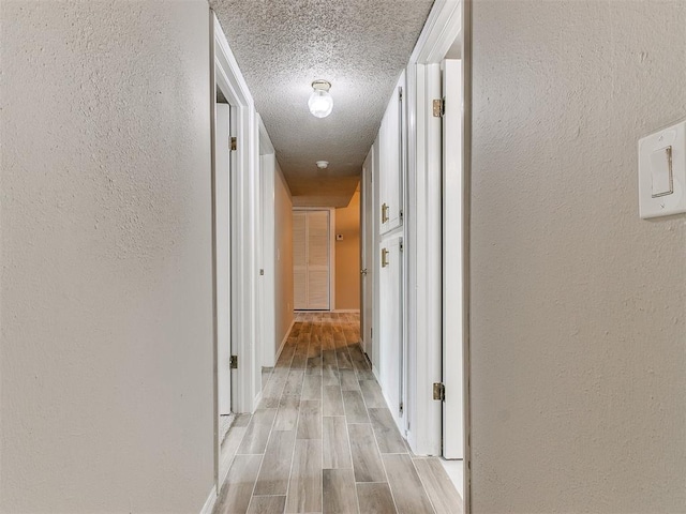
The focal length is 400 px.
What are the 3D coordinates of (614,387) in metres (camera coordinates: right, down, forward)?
(0.44, 0.21, 0.65)

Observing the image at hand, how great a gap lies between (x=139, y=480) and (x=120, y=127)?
2.80 ft

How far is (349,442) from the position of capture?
86.5 inches

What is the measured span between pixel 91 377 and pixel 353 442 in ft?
5.58

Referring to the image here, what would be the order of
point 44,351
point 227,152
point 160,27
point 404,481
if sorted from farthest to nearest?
point 227,152
point 404,481
point 160,27
point 44,351

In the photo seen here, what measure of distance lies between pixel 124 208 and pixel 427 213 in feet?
4.67

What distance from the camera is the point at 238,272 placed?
2529mm

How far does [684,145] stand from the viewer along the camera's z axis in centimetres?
51

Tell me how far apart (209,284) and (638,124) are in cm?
143

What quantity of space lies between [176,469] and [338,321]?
5.61m

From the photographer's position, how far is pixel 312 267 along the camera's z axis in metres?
7.94

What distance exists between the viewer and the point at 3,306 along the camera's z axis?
0.59 metres

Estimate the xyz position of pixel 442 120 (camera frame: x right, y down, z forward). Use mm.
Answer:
(500, -689, 2014)

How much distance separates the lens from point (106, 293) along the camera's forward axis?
2.81 ft

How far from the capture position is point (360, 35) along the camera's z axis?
6.04 ft

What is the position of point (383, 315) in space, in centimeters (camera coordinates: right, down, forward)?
(31, 46, 312)

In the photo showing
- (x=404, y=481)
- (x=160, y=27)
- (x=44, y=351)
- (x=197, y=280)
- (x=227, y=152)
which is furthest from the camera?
(x=227, y=152)

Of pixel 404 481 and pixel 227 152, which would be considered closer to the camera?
pixel 404 481

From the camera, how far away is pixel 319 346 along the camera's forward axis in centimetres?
479

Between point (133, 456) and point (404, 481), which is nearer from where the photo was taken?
point (133, 456)

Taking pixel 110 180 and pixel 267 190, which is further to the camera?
pixel 267 190

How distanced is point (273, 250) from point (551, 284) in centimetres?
331

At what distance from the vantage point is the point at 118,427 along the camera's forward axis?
891mm
